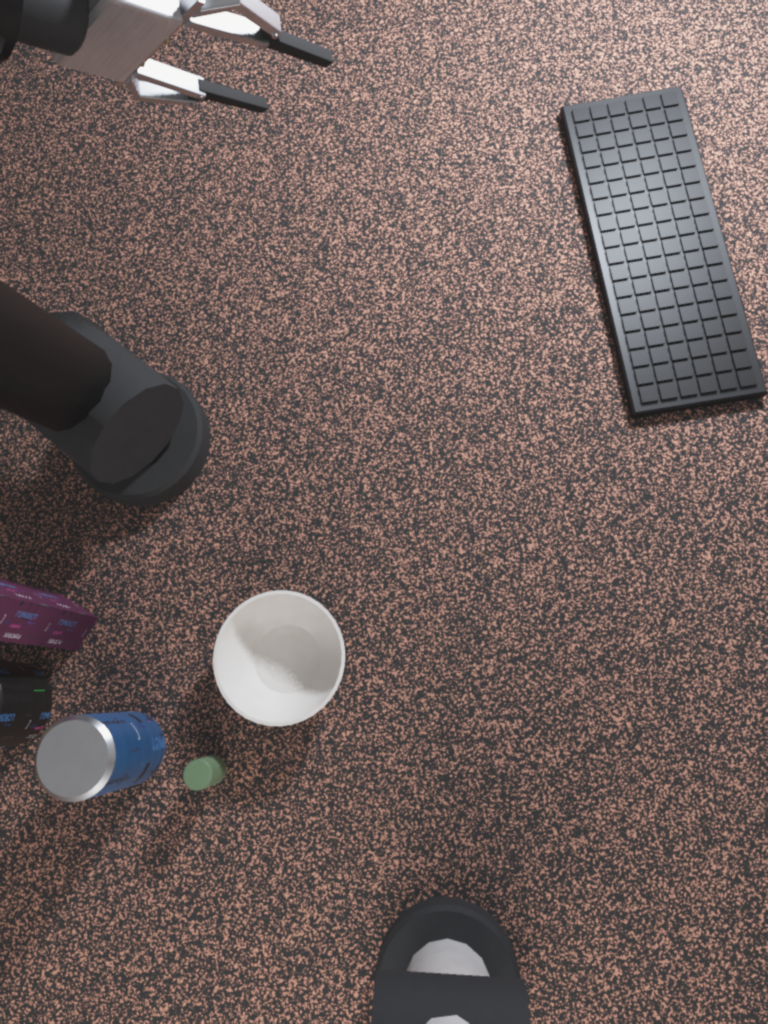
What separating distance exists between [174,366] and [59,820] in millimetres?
455

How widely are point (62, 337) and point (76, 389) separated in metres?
0.041

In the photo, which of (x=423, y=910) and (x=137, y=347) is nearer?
(x=423, y=910)

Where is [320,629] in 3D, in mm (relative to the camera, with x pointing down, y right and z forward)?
(110, -59, 723)

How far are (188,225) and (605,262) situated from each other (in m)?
0.449

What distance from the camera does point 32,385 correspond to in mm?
539

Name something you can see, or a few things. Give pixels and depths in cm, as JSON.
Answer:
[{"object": "cylinder", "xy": [204, 772], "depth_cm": 66.8}, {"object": "keyboard", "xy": [660, 254], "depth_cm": 78.2}]

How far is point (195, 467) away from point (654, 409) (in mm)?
451

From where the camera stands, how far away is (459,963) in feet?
1.914

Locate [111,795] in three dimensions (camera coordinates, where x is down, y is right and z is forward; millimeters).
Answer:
(262, -252, 715)

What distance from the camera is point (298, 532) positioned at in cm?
76.0

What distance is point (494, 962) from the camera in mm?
629

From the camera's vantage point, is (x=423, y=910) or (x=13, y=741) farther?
(x=13, y=741)

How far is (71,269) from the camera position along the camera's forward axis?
847mm

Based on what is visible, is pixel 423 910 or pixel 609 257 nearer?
pixel 423 910

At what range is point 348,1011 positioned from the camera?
26.00 inches

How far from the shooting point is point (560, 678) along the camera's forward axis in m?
0.711

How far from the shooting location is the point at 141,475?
748 mm
